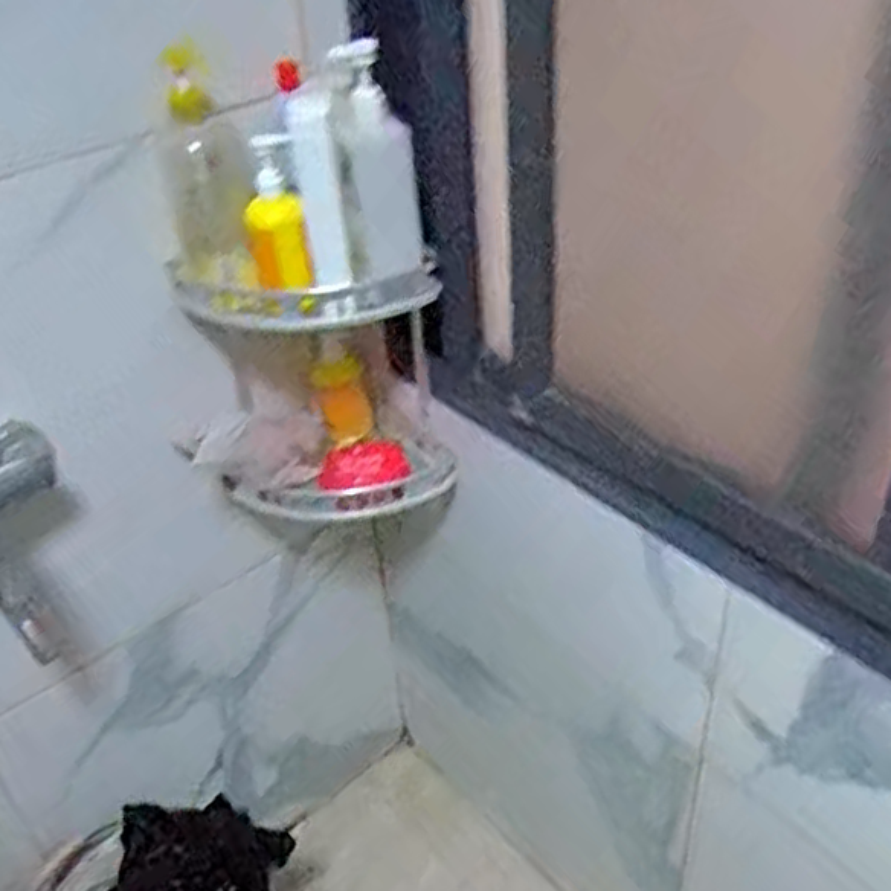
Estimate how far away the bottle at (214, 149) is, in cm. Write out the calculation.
Edge pixels: (184, 39), (229, 286)
Physical size ≈ 25.7 cm
Apparent size = √((229 − 184)² + (286 − 39)²) = 251 px
Focal length ≈ 950 px
Distance = focal length × physical size ÷ apparent size = 950 × 25.7 ÷ 251 = 97.3 cm
